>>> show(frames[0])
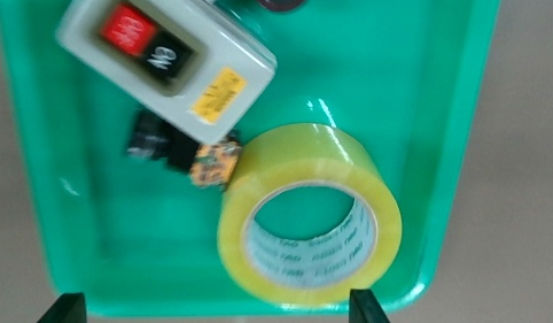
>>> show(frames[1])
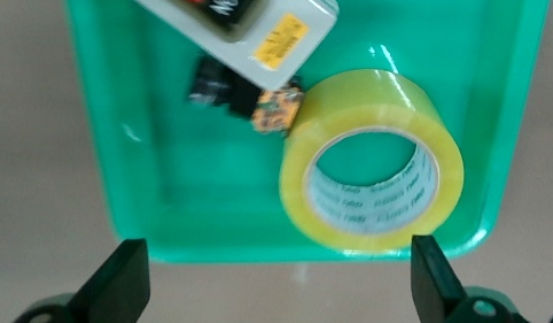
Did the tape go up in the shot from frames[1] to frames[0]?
no

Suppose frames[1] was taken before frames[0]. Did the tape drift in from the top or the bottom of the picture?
the top

